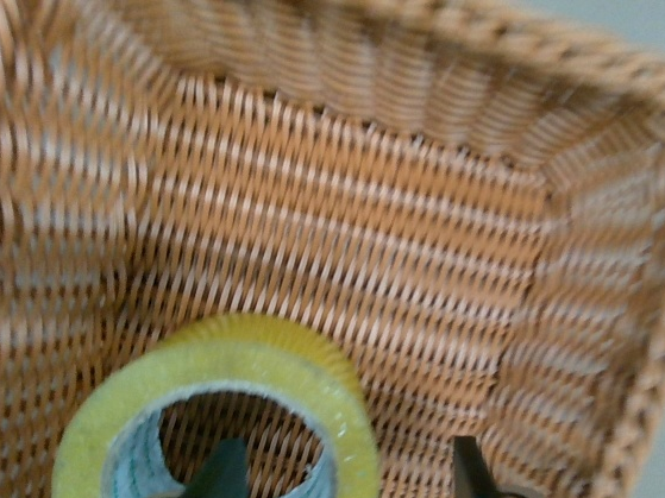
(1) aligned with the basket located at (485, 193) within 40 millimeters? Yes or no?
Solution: no
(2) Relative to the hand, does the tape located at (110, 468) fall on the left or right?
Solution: left
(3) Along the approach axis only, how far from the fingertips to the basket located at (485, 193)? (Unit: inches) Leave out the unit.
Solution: 1.6
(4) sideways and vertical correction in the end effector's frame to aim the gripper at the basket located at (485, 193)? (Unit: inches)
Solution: right by 2.2 and up by 3.8
